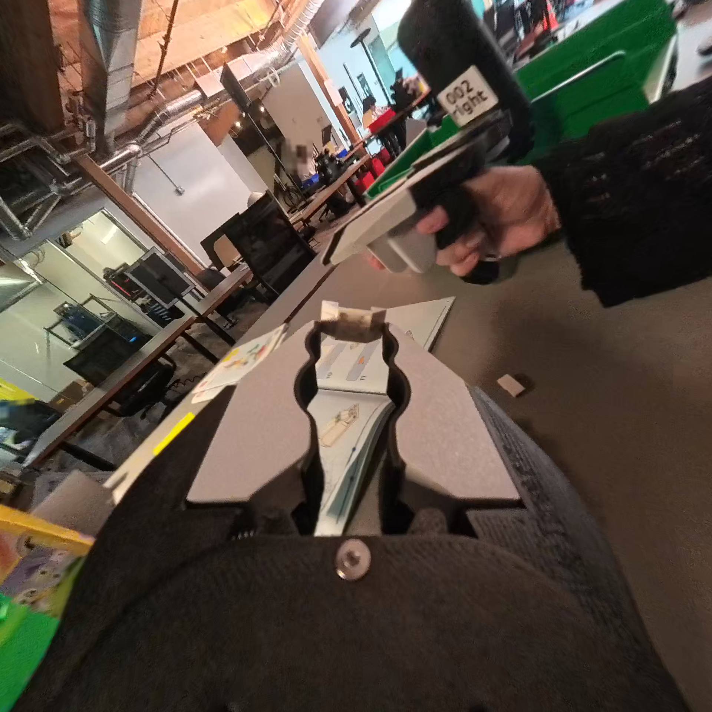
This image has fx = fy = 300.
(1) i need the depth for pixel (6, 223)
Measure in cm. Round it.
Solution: 360
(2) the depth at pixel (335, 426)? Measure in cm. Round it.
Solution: 24
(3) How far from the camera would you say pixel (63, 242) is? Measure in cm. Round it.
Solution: 480
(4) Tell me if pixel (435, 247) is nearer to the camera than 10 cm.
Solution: Nope.
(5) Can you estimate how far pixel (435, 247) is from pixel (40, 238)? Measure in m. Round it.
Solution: 6.30
